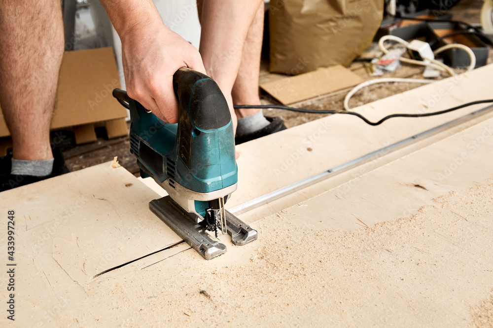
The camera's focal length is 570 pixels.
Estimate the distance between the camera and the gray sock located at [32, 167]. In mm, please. It's about 1008 millimetres away.
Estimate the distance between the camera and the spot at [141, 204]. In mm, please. It's about 830 millimetres away.
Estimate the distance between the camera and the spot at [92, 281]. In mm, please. It's about 713 millimetres away.
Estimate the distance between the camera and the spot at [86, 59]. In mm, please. It's about 1303 millimetres away.
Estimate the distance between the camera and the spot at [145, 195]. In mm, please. It's about 849 millimetres away.
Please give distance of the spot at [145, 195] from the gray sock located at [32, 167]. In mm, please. Roughly 282 millimetres in a straight line.
